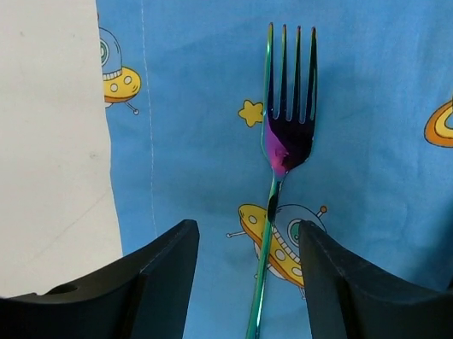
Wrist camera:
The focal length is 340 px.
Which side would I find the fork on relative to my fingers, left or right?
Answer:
right
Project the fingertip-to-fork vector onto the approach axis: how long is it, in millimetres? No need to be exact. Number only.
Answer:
28
